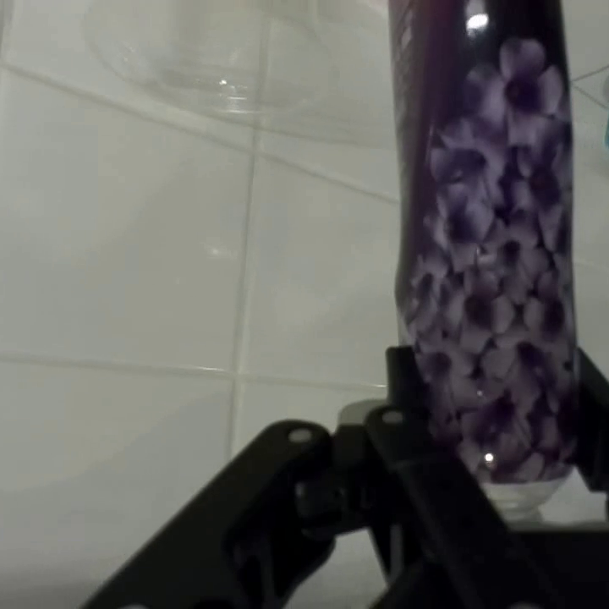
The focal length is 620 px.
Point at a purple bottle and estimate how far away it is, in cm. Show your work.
Location: (483, 108)
Edges: (399, 260), (571, 257)
Span in the image = sqrt((571 - 399)**2 + (260 - 257)**2) = 172 px
Physical span ~ 4.1 cm
Depth = focal length * physical span / span in the image = 620 * 4.1 / 172 = 14.8 cm
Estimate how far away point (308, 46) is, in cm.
32.9
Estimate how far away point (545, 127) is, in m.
0.14
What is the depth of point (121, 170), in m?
0.26
